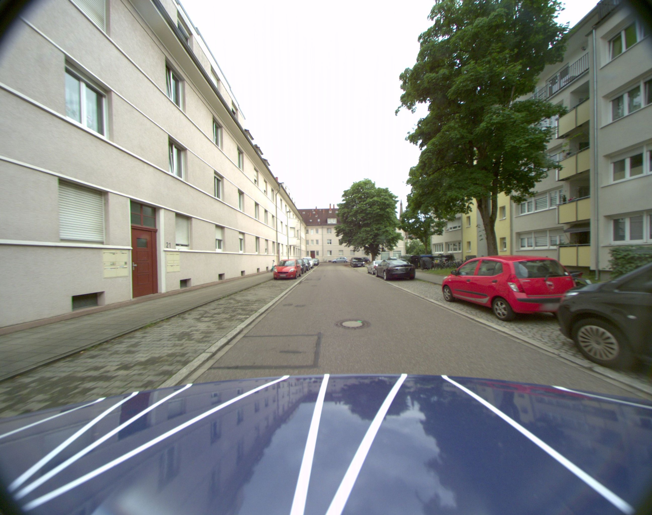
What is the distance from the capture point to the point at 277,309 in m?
7.65

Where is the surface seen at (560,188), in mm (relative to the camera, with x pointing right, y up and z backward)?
(15695, 4789, -15387)

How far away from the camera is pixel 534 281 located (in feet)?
17.2

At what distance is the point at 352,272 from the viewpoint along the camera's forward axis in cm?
2493

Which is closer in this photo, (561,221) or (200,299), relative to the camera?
(200,299)

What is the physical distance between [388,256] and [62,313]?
205ft

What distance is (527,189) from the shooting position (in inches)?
558

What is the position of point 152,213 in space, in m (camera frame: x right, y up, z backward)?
(-6.43, 1.70, -8.40)

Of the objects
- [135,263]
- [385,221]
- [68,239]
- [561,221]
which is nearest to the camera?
[68,239]

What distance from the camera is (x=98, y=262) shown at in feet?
20.4

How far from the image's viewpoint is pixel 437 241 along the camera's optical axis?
3239 cm

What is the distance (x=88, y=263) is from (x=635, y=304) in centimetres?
1054

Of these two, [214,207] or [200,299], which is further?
[214,207]

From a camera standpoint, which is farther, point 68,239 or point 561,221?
point 561,221

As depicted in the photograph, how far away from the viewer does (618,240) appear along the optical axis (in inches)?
418

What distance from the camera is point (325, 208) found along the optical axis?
67537 mm

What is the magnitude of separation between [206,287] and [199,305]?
160 inches

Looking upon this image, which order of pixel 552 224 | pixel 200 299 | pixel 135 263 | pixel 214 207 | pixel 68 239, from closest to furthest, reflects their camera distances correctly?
pixel 68 239, pixel 135 263, pixel 200 299, pixel 214 207, pixel 552 224

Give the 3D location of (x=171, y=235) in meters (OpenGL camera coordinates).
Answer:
(-6.18, 0.98, -9.07)

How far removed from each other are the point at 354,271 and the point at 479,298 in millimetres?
20663

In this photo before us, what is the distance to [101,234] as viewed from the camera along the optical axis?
6442 millimetres

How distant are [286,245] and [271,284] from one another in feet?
63.0

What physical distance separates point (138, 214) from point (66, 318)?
377 cm
